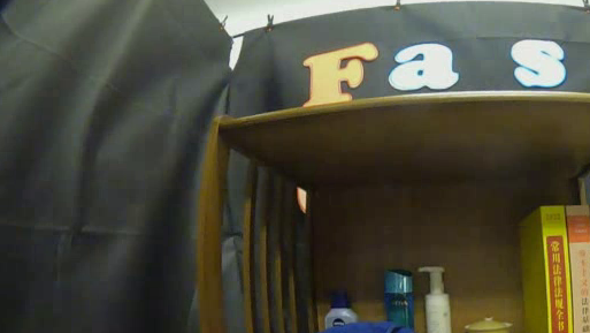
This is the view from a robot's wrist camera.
does the camera sit more than 80 cm from the surface at (x=211, y=78)
Answer:
Yep.
distance the surface at (x=457, y=131) and the surface at (x=315, y=73)
Round it.
Answer:
89 cm.
From this vantage point, how far off is the surface at (x=315, y=73)? Round it.
Answer:
131 cm.
